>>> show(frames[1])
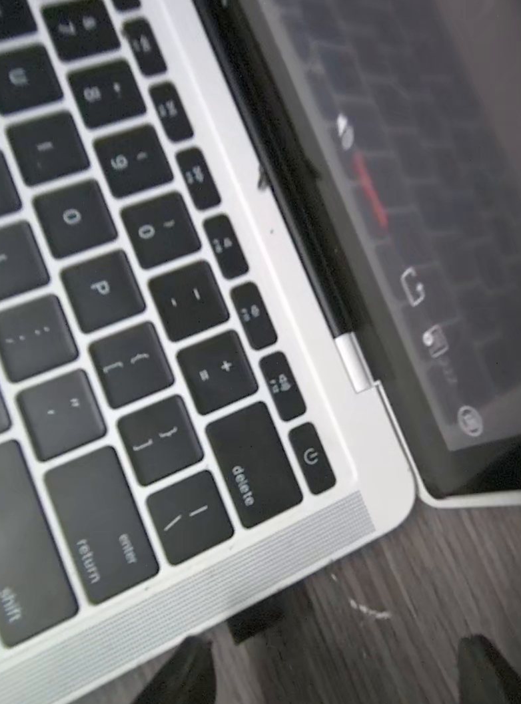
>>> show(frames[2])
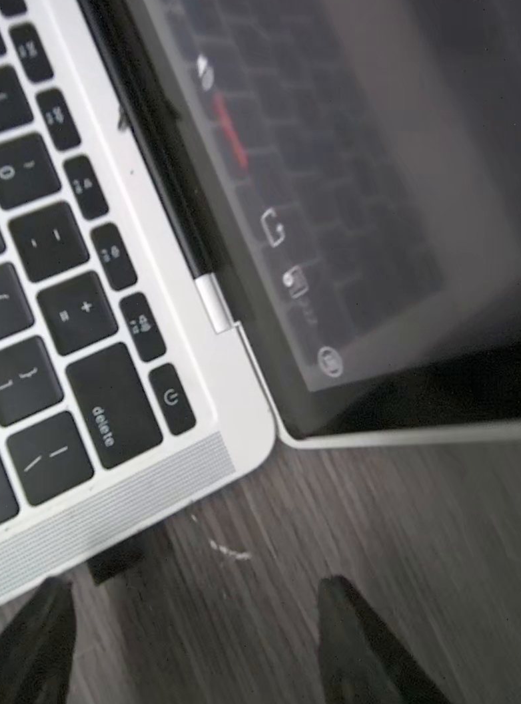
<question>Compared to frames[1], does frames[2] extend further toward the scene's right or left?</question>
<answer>right</answer>
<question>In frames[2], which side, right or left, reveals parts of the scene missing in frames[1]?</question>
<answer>right</answer>
